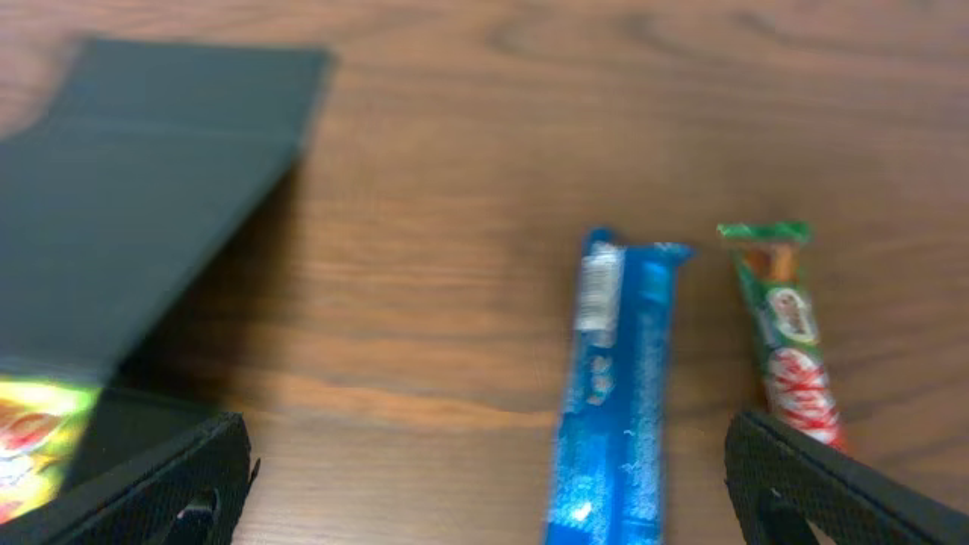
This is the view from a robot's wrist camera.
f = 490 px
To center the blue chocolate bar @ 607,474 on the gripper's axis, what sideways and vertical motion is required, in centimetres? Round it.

6 to the right; 10 down

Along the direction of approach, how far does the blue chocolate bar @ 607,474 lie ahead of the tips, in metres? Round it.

0.09

